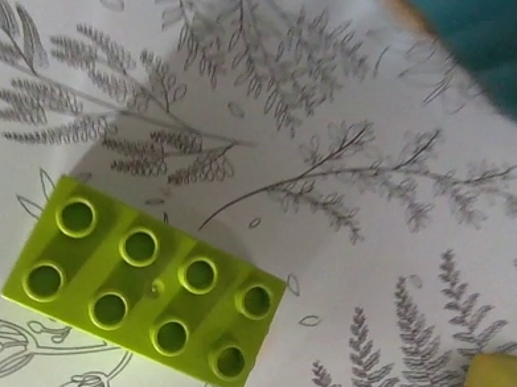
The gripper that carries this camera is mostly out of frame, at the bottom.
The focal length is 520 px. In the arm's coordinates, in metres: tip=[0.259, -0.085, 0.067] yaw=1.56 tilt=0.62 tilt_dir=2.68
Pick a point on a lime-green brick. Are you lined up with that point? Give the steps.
Lime-green brick: pixel (144, 283)
Going straight down, the gripper lands at: (185, 353)
Error right in the picture ≈ -0.010 m
Error up in the picture ≈ 0.017 m
Picture right, in the arm's axes = (cos(yaw), sin(yaw)) = (cos(1.56), sin(1.56)) = (0.011, 1.000)
Picture up, in the arm's axes = (-sin(yaw), cos(yaw)) = (-1.000, 0.011)
Move = error right × picture right + error up × picture up = -0.010 × (0.011, 1.000) + 0.017 × (-1.000, 0.011) = (-0.017, -0.010) m
Goal = tip + move = (0.259, -0.085) + (-0.017, -0.010) = (0.242, -0.095) m
Distance to move = √((-0.017)² + (-0.010)²) = 0.01972 m
Lined up (within 0.02 m)? 0.01972 < 0.02, so yes
